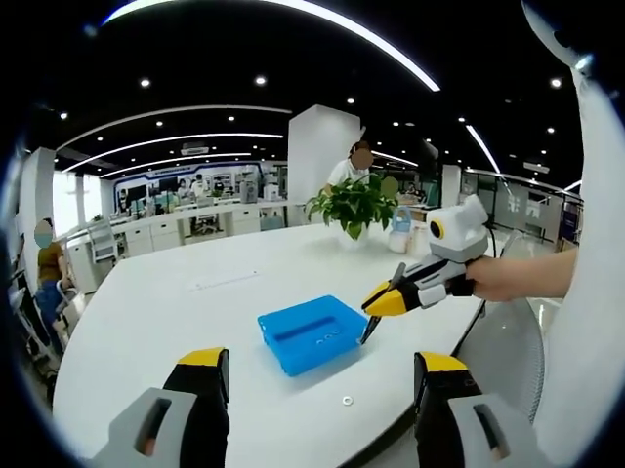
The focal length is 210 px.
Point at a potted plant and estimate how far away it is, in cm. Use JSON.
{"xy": [356, 204], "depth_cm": 75.5}
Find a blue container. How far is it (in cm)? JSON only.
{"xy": [307, 333], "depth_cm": 38.4}
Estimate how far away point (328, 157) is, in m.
3.070
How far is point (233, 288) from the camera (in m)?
0.553
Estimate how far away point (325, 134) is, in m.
2.915
